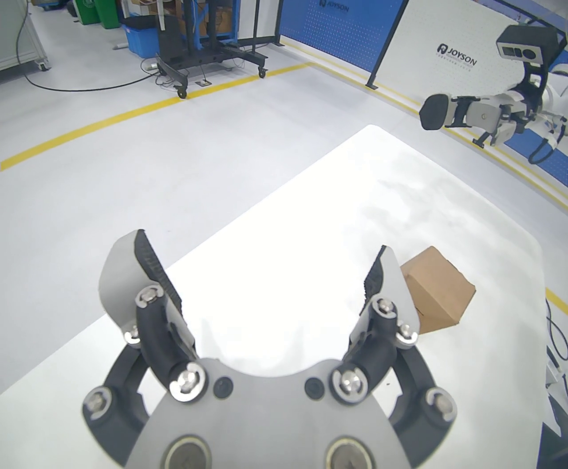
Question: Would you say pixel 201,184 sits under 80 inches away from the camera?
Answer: Yes.

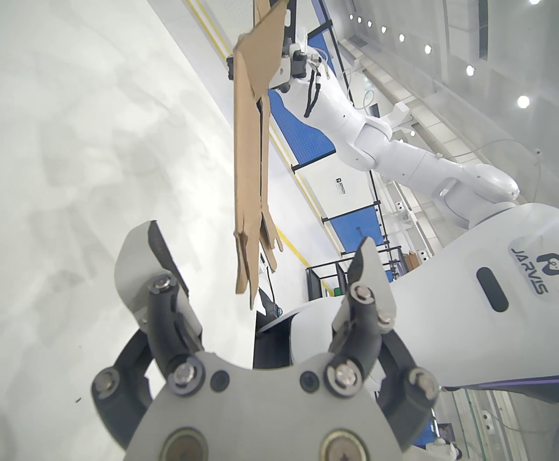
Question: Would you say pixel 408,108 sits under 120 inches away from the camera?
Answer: No.

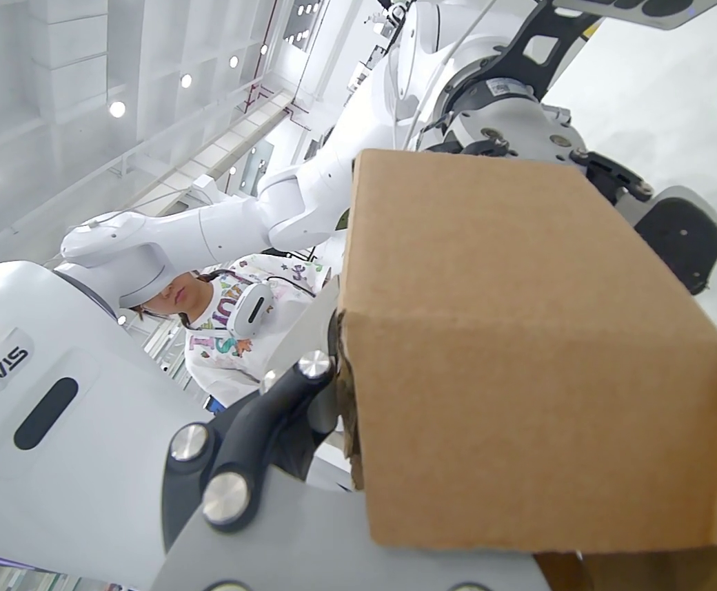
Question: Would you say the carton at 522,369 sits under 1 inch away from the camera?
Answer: No.

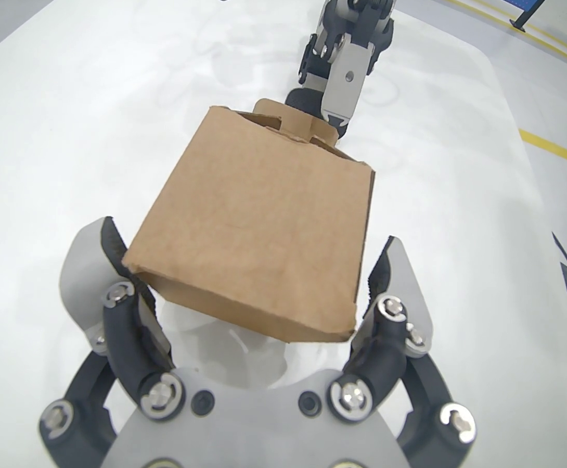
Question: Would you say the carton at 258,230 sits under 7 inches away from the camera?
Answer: Yes.

